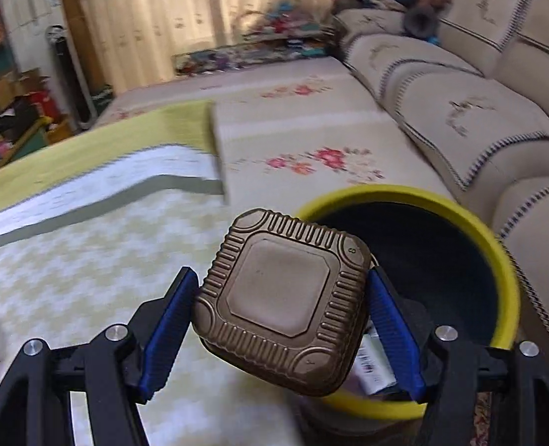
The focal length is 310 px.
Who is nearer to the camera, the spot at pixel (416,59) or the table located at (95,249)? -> the table located at (95,249)
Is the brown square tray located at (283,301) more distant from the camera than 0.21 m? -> no
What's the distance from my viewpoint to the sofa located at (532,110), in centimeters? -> 77.0 cm
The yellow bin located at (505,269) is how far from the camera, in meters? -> 0.219 m
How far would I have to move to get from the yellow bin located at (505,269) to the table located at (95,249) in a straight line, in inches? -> 14.4 in
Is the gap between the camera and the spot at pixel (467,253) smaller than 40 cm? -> yes
